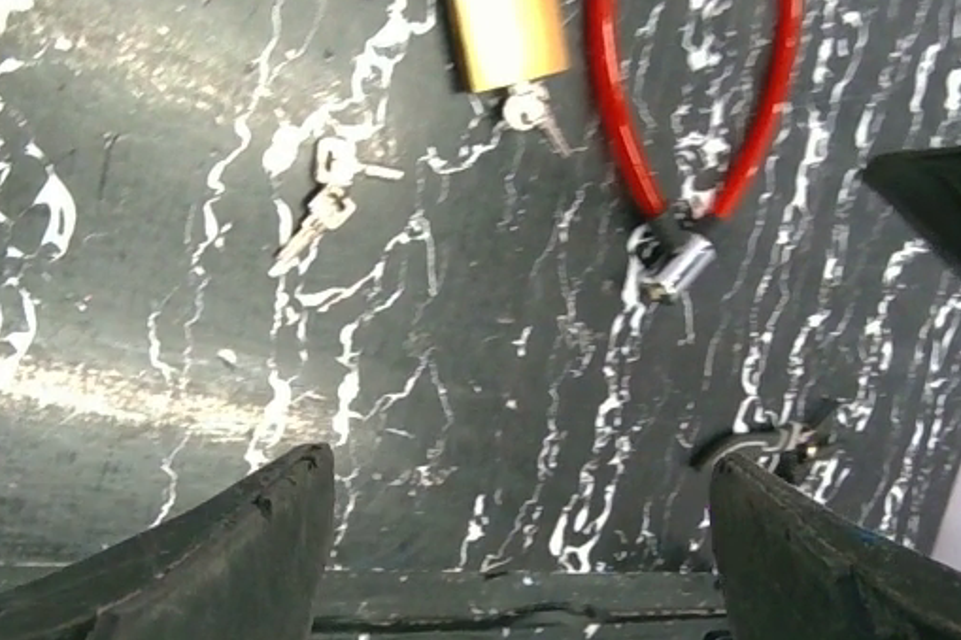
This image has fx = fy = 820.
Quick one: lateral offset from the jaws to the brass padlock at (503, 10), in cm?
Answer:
left 1.0 centimetres
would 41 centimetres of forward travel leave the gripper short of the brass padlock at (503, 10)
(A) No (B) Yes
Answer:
A
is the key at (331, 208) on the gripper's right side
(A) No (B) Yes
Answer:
A
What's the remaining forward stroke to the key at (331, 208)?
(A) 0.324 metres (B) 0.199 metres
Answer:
B
